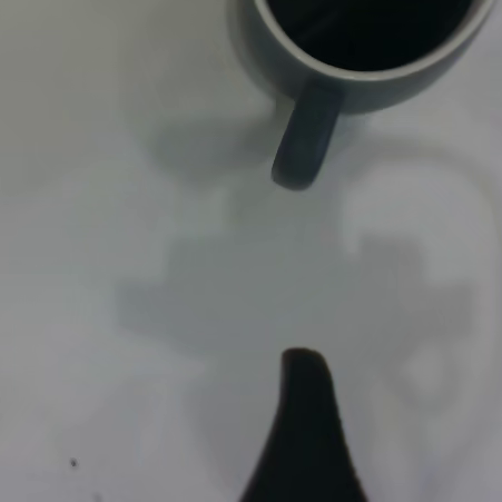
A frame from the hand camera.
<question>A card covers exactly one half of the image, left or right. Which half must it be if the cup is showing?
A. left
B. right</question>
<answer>A</answer>
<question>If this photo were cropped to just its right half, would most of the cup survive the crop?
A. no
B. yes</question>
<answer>B</answer>
